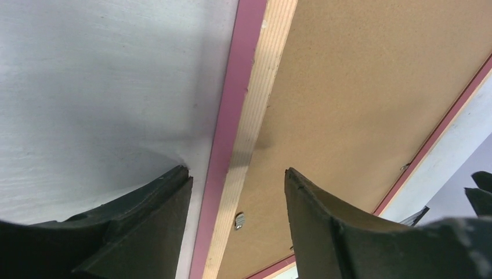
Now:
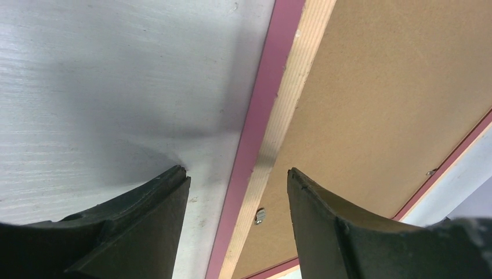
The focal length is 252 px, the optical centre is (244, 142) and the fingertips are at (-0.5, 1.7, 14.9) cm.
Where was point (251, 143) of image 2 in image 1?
[224, 144]
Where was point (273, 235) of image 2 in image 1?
[255, 240]
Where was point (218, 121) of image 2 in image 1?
[188, 120]
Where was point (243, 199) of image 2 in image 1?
[220, 203]
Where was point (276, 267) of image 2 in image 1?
[260, 272]
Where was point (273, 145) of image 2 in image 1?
[247, 144]
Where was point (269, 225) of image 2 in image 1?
[250, 230]
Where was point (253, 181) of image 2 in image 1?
[229, 183]
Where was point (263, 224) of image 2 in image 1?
[243, 229]
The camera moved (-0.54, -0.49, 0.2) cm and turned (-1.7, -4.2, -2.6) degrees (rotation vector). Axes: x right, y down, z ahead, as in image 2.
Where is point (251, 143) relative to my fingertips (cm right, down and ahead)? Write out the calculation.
Match in image 1: (224, 144)
Lens distortion: small
Corrected for the turn = (224, 144) rotated by (1.7, 4.2, 2.6) degrees = (243, 136)
Shift in x = 243 - 251 = -8 px, too small to triangulate
Depth ≈ 14.3 cm
Right of the camera = (x - centre x) · depth / focal length = (251 - 244) · 14.3 / 252 = 0.4 cm
Down from the camera = (y - centre y) · depth / focal length = (143 - 142) · 14.3 / 252 = 0.1 cm
From the fingertips = (right, down, depth) - fingertips = (0.4, 0.1, 14.3) - (-0.5, 1.7, 14.9) = (0.9, -1.6, -0.6) cm
Between the fingers? maybe
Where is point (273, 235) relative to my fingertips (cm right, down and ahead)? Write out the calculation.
Match in image 1: (255, 240)
Lens distortion: small
Corrected for the turn = (255, 240) rotated by (1.7, 4.2, 2.6) degrees = (269, 233)
Shift in x = 269 - 273 = -4 px, too small to triangulate
Depth ≈ 24.3 cm
Right of the camera = (x - centre x) · depth / focal length = (273 - 244) · 24.3 / 252 = 2.8 cm
Down from the camera = (y - centre y) · depth / focal length = (235 - 142) · 24.3 / 252 = 9.0 cm
From the fingertips = (right, down, depth) - fingertips = (2.8, 9.0, 24.3) - (-0.5, 1.7, 14.9) = (3.3, 7.3, 9.4) cm
Between the fingers? no
